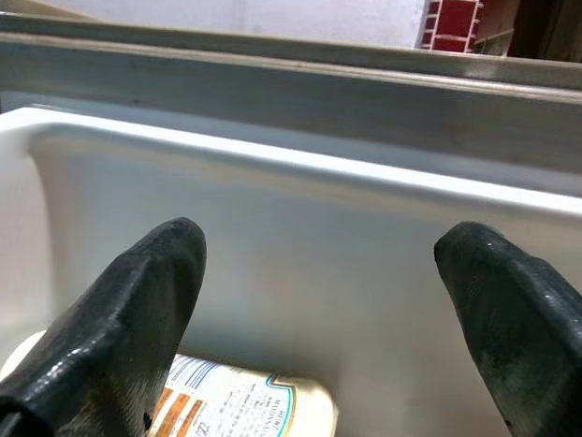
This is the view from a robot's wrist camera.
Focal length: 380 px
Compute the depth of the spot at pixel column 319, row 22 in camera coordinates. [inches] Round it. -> The distance between the lens and the spot at pixel column 319, row 22 is 24 in.
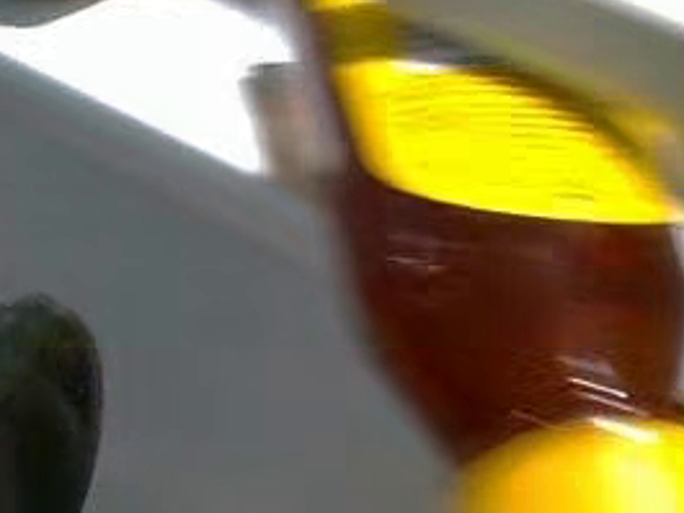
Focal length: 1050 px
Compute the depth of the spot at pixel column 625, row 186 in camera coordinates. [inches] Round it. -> The distance between the lens and the spot at pixel column 625, row 186 is 4 in.
